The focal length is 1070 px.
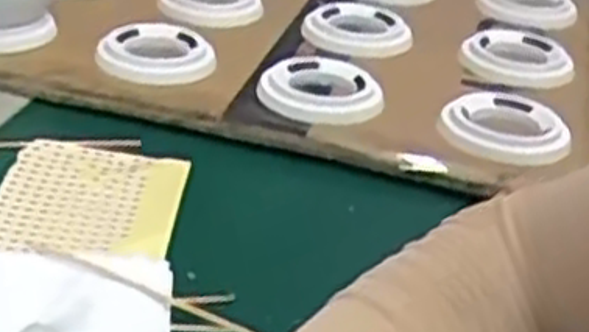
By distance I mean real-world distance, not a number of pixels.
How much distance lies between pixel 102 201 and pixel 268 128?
4.42 inches

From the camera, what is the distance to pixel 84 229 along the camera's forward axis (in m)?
0.513

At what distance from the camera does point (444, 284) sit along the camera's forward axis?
36.0cm

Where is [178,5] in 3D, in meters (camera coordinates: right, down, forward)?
(-0.082, -0.113, 0.753)

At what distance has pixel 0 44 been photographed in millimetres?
662

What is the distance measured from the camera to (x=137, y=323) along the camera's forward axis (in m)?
0.448

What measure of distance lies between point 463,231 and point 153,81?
0.995 ft

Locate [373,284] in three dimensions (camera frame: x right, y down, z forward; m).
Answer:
(0.027, 0.040, 0.370)

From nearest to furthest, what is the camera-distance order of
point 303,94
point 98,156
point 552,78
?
point 98,156, point 303,94, point 552,78

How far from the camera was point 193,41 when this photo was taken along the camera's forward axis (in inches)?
26.74

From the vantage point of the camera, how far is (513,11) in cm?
82.9

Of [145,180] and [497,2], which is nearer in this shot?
[145,180]

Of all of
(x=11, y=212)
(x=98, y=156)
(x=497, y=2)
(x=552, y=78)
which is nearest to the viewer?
(x=11, y=212)

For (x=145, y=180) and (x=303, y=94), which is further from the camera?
(x=303, y=94)

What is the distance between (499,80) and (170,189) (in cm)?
25.0

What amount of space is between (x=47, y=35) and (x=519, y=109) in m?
0.302

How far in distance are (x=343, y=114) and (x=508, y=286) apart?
28.8cm

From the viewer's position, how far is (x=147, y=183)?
1.824ft

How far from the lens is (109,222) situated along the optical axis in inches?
20.68

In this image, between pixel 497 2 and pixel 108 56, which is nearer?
pixel 108 56

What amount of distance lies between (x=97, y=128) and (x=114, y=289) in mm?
159

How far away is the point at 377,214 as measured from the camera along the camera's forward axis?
621 mm

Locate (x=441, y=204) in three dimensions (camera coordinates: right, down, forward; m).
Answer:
(0.084, 0.022, 0.627)
